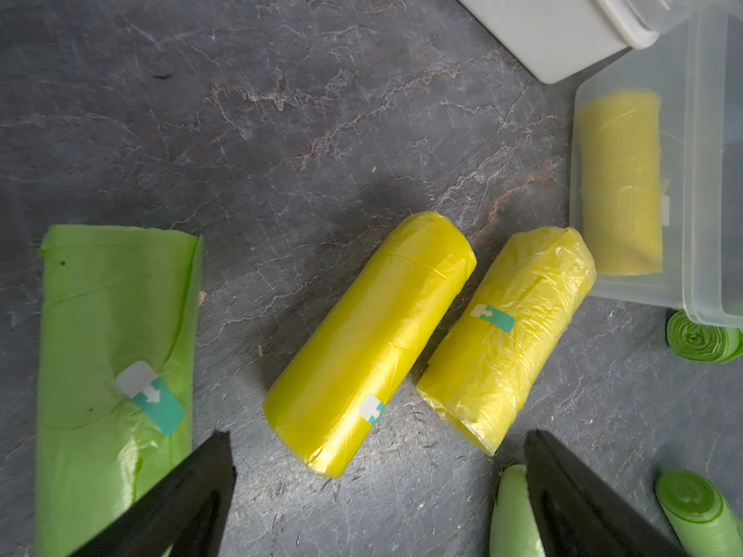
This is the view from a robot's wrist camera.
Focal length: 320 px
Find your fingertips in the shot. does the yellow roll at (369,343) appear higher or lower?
Higher.
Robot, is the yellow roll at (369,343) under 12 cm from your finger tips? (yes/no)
Yes.
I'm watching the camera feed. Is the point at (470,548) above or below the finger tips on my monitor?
Below.
